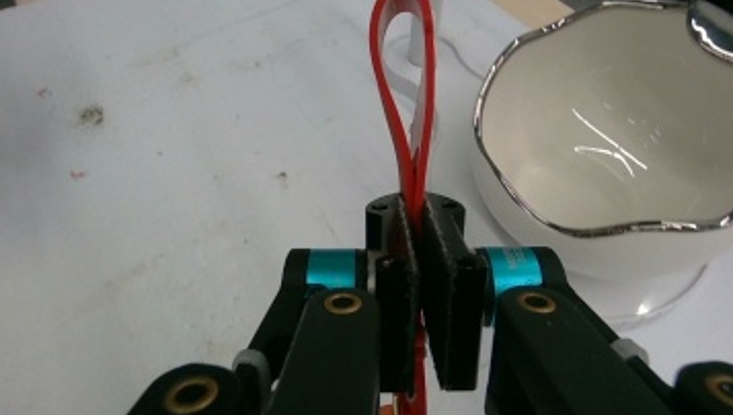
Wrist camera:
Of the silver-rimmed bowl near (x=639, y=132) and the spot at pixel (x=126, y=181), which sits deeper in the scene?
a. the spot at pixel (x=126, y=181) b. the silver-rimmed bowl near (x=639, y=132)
a
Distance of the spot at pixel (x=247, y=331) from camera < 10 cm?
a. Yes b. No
b
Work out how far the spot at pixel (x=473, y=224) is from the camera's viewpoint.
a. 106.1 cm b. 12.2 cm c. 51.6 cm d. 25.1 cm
d
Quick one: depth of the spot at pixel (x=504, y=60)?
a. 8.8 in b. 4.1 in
a
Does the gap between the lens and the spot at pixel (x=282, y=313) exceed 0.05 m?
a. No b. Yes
b
